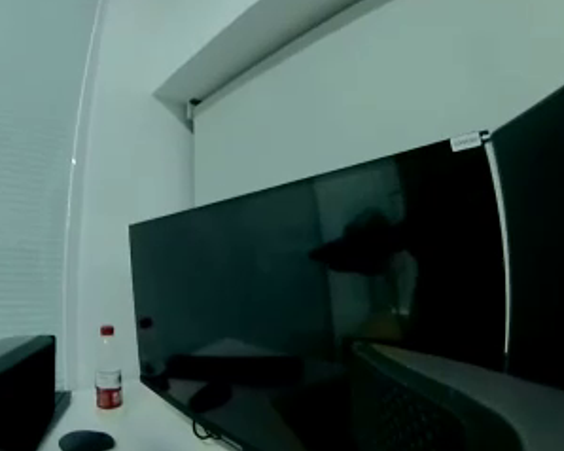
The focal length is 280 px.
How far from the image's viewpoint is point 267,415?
32.5 cm

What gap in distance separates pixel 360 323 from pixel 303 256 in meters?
0.083

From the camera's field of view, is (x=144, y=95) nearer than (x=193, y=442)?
No

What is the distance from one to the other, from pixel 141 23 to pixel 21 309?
3.715 ft

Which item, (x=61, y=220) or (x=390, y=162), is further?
(x=61, y=220)

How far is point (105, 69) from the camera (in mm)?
772

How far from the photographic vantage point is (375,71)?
592mm

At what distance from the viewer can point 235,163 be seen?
33.24 inches

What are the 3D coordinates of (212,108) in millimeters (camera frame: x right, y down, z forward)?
(-225, -405, 924)

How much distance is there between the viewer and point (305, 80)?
70.3 centimetres

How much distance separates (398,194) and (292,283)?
0.445 feet

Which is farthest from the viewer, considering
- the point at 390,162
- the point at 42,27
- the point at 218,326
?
the point at 42,27

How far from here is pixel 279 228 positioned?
312 millimetres

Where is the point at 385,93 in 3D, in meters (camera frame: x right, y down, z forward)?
(0.226, -0.268, 0.581)

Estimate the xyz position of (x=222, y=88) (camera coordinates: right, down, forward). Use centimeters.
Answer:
(-18.7, -47.3, 90.8)

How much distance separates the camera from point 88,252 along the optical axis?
691mm

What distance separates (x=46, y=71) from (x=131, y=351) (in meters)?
0.945

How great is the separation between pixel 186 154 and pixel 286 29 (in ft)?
1.820

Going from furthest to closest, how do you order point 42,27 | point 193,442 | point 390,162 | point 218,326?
point 42,27 → point 193,442 → point 218,326 → point 390,162

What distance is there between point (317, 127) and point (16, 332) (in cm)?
94.6

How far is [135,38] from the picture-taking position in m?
0.873

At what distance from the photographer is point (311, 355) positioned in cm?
29.0

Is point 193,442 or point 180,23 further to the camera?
point 180,23
